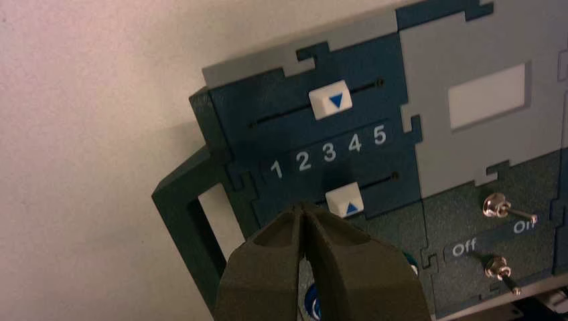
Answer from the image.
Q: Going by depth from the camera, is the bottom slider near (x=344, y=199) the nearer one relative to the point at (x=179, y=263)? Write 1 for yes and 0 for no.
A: 1
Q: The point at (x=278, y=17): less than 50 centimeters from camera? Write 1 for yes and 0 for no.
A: 1
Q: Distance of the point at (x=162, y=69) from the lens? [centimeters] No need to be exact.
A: 21 centimeters
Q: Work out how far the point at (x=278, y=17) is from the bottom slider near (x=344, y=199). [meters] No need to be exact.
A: 0.14 meters
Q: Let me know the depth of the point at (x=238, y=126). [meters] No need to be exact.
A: 0.15 meters
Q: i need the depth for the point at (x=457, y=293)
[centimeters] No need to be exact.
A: 21 centimeters
